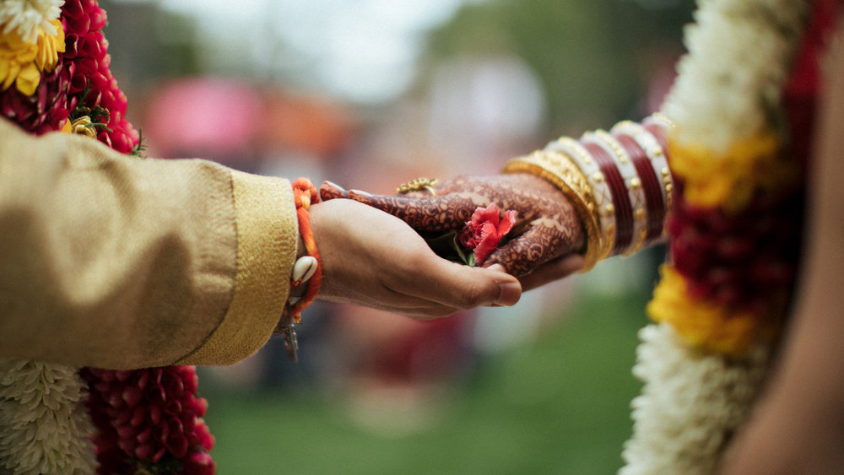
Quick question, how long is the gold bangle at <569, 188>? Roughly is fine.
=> A ruler laid along the gold bangle at <569, 188> would read about 0.06 meters.
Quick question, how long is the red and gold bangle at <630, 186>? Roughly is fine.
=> A ruler laid along the red and gold bangle at <630, 186> would read about 0.07 meters.
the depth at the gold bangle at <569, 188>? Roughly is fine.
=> The distance from the camera to the gold bangle at <569, 188> is 0.57 meters.
